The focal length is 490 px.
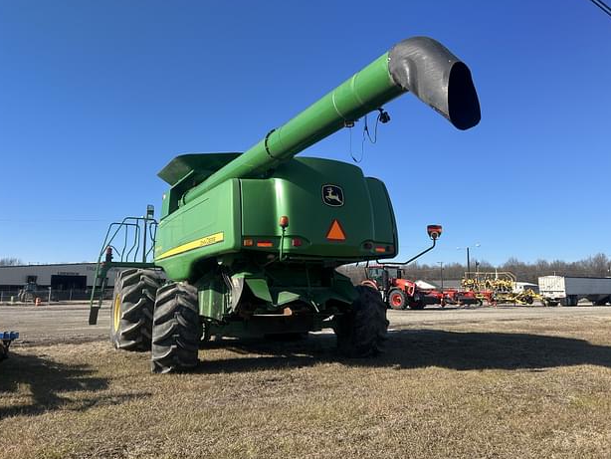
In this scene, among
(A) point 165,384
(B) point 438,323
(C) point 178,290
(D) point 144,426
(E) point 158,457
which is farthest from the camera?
(B) point 438,323

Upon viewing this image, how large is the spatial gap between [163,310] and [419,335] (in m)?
6.94

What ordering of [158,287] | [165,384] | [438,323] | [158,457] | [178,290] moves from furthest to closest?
[438,323] > [158,287] > [178,290] > [165,384] > [158,457]

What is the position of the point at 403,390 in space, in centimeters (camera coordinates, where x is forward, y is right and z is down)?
(553, 111, 182)

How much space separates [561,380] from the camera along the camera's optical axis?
20.3 feet

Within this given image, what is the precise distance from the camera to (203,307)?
7506 millimetres

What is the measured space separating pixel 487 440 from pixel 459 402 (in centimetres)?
115

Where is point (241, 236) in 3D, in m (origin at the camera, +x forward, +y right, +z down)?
(6.50, -0.86, 0.09)

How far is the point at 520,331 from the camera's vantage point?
41.8 ft

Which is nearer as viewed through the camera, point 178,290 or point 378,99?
point 378,99

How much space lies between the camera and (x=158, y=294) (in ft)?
23.1

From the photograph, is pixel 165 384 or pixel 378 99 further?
pixel 165 384

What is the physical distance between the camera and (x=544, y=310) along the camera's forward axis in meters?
28.4

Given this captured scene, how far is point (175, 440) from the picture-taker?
3815 mm

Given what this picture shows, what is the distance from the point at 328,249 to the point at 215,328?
2.27 meters

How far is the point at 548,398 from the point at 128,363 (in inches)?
225

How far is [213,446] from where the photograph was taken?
369 cm

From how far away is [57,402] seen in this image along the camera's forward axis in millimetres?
4967

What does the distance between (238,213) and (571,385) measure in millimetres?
4677

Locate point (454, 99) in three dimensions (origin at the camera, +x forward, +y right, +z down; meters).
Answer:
(4.12, 1.25, -1.10)

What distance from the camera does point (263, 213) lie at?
6692 millimetres

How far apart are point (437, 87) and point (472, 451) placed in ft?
9.41

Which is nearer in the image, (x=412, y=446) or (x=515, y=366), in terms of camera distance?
(x=412, y=446)
